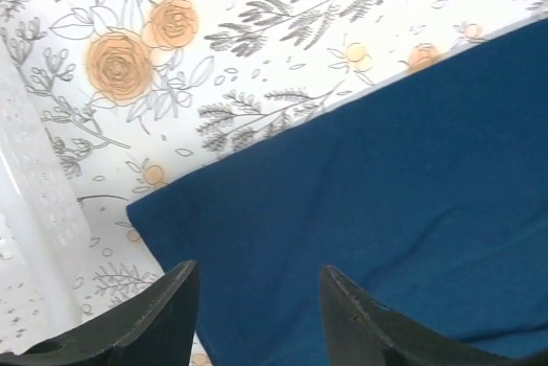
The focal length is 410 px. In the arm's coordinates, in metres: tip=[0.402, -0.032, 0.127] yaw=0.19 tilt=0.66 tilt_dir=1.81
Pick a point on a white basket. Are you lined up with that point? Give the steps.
White basket: at (10, 225)
Where the gripper would land if lowered straight down: (266, 215)
Error right in the image ~ -0.092 m
Error up in the image ~ 0.017 m, after correcting for the viewing angle (in raw pixels, the point is below the landing spot)
Image right, in the arm's axes = (cos(yaw), sin(yaw)) = (cos(0.19), sin(0.19)) = (0.982, 0.189)
Image up, in the arm's axes = (-sin(yaw), cos(yaw)) = (-0.189, 0.982)
Move = error right * image right + error up * image up = -0.092 * (0.982, 0.189) + 0.017 * (-0.189, 0.982) = (-0.094, -0.001) m
Goal = tip + move = (0.402, -0.032) + (-0.094, -0.001) = (0.308, -0.033) m
Length of the move = sqrt((-0.094)**2 + (-0.001)**2) = 0.094 m
Lined up (within 0.02 m)? 0.094 >= 0.02, so no
